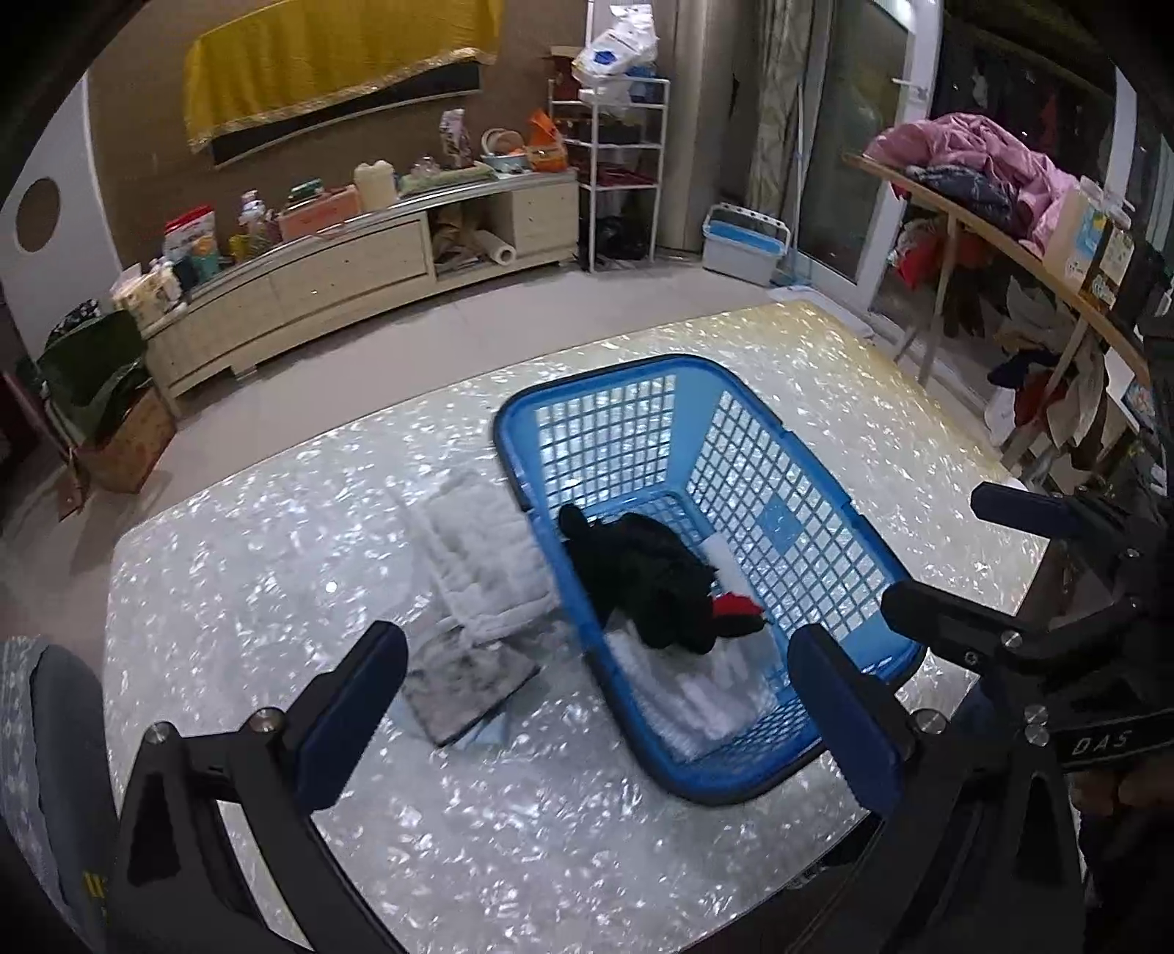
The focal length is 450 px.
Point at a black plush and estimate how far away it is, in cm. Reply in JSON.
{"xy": [646, 579], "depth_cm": 28.3}
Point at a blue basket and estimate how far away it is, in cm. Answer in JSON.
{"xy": [799, 514], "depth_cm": 28.8}
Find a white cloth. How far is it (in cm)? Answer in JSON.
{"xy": [720, 704], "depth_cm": 24.4}
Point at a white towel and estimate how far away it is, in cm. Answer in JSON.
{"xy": [483, 557], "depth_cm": 34.1}
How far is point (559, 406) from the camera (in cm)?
31.0
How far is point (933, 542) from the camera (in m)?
0.39
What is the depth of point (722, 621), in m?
0.24
